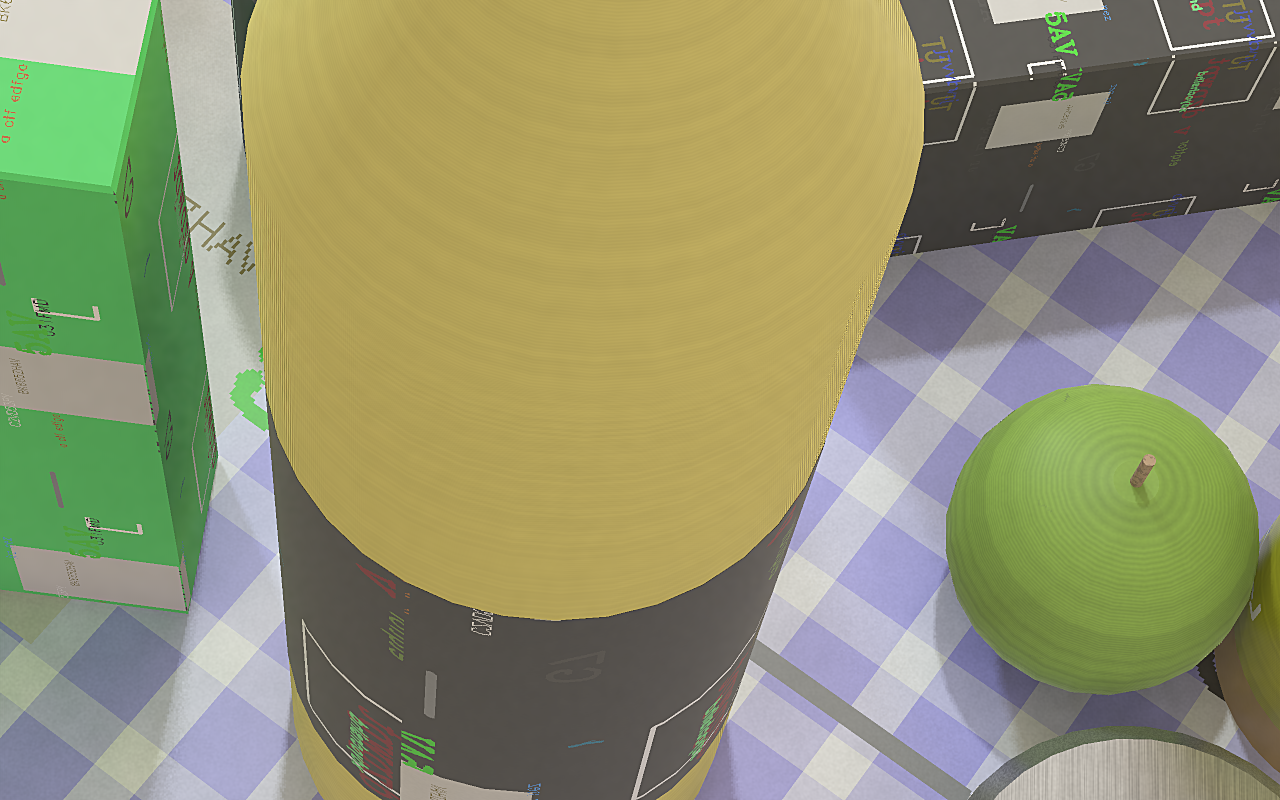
Is it the case that the spot at (x=208, y=413) lies farther from the camera than the spot at (x=394, y=36)? Reply YES or NO.
Answer:
YES.
Check if the spot at (x=829, y=699) is closer to camera than the spot at (x=749, y=168). Reply YES or NO.
Answer:
NO.
Work out how far the spot at (x=119, y=226) is from the camera's viewpoint. (in inches)
Answer:
It's roughly 16in from the lens.
The spot at (x=84, y=337) or the spot at (x=694, y=274), which one's closer?
Answer:
It's the spot at (x=694, y=274).
How far would I have to move to get from the spot at (x=84, y=337) to the spot at (x=208, y=413) in a straight line (inches)?
Answer:
4in or so.
From the spot at (x=119, y=226), how far is the spot at (x=829, y=699) (inches)?
Answer:
It's about 8in.
What is the true 3D distance from the spot at (x=694, y=274) to the spot at (x=394, y=36) (inches)?
Answer:
Approximately 2in.
